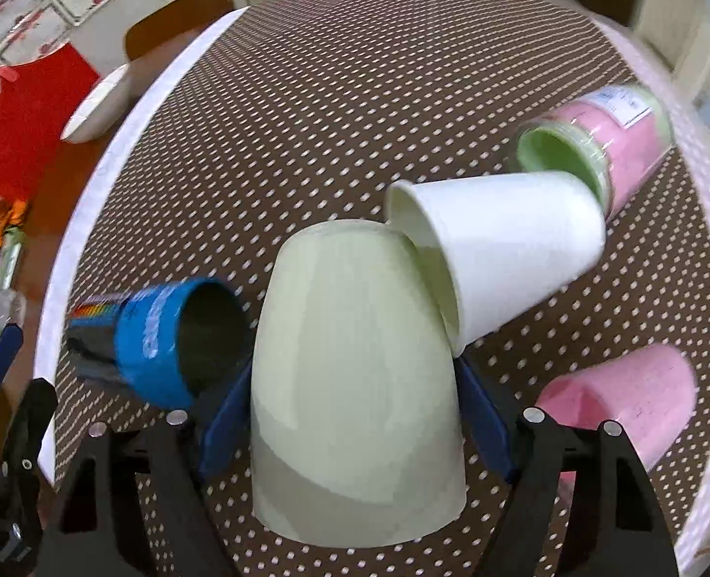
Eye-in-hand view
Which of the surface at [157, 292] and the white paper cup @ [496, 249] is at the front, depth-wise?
white paper cup @ [496, 249]
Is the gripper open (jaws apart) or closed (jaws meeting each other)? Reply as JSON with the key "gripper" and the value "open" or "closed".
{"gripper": "open"}
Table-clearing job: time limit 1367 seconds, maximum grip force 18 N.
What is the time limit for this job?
1367 seconds
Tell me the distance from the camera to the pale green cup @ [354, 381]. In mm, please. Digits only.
75
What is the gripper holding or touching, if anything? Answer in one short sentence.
The gripper has a pale green cup between its fingers.
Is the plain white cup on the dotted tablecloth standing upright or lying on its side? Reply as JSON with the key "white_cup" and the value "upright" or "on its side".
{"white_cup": "on its side"}
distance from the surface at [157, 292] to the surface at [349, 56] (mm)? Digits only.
256
